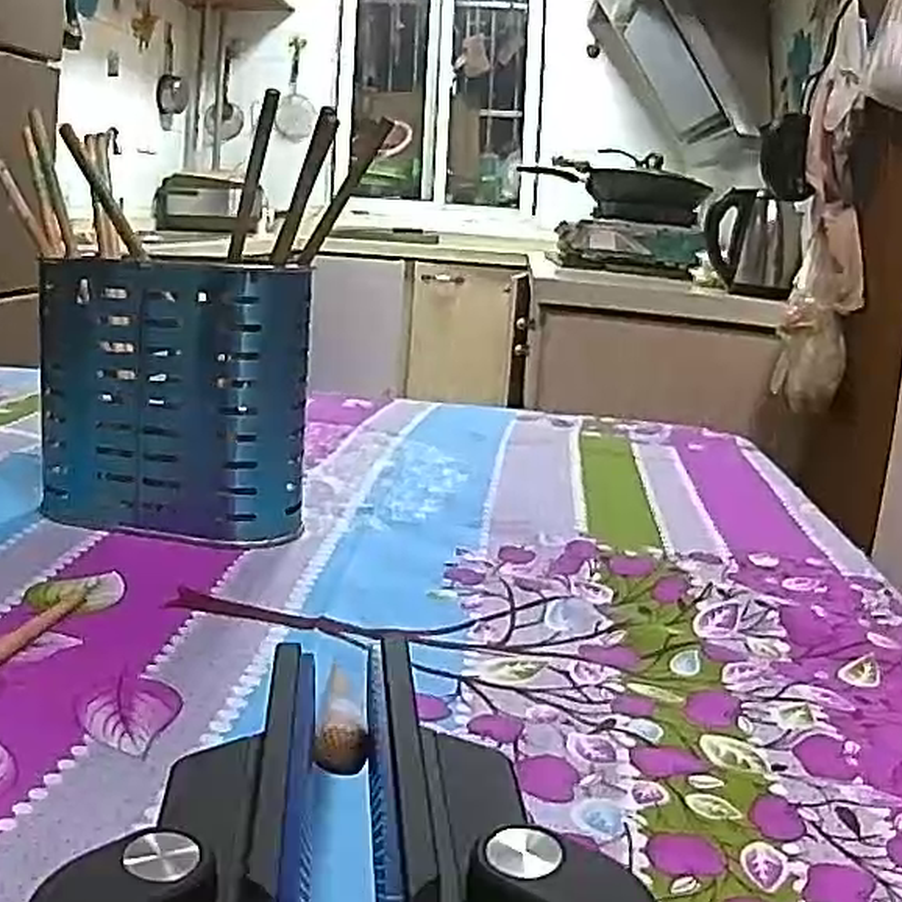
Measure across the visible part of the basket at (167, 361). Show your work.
Real size ≈ 13.8 cm
Edge pixels: (43, 396), (303, 406)
Apparent size = √((303 - 43)² + (406 - 396)²) = 260 px
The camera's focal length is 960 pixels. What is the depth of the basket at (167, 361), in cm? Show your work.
Distance = focal length · real size / apparent size = 960 · 13.8 / 260 = 51.0 cm
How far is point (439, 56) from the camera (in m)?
3.512
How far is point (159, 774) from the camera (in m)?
0.271
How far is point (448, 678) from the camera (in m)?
0.343
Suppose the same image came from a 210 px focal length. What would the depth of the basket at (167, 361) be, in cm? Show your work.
Distance = focal length · real size / apparent size = 210 · 13.8 / 260 = 11.1 cm
